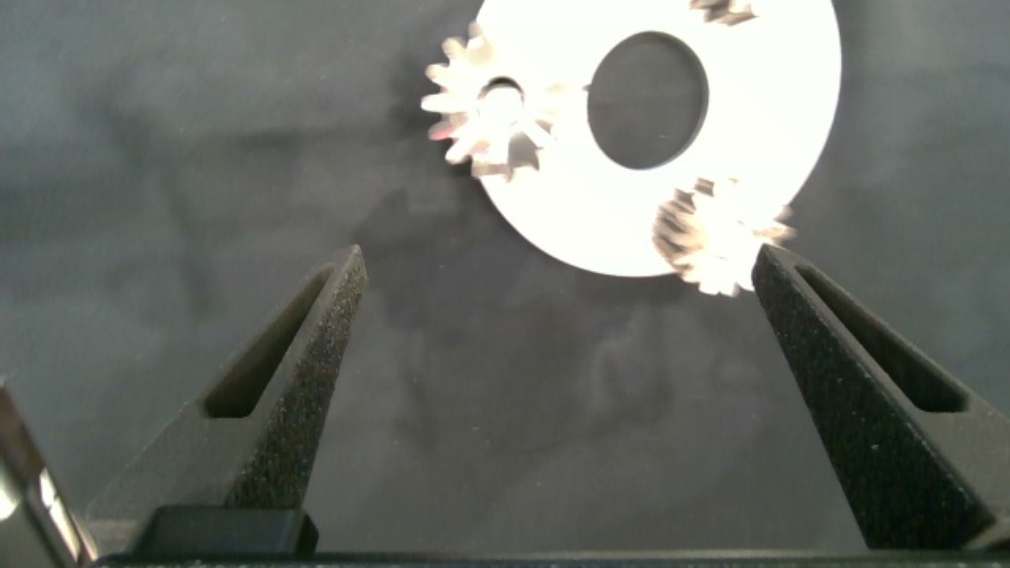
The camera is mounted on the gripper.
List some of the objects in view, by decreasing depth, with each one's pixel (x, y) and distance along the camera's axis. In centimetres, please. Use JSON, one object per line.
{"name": "white plastic gear", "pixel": [712, 234], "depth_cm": 19.3}
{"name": "white round plate", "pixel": [772, 76], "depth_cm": 19.2}
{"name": "white plastic gear", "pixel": [499, 123], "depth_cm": 16.8}

